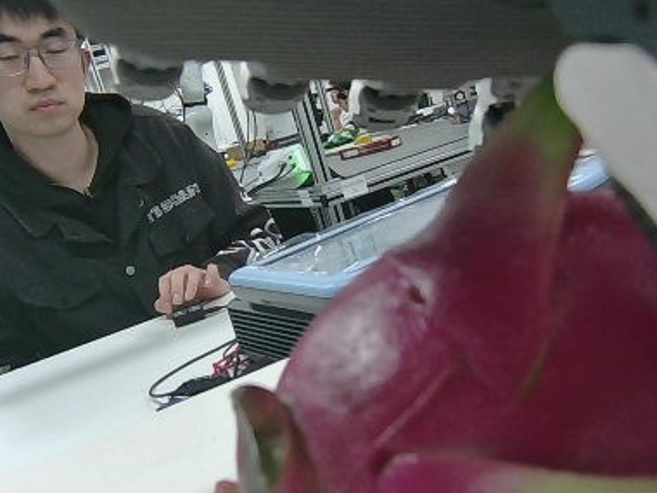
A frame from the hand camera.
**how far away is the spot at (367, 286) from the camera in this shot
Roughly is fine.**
10 cm

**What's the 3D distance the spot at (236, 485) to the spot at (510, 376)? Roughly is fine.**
4 cm

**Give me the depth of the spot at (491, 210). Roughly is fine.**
10 cm

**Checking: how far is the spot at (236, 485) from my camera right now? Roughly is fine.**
11 cm

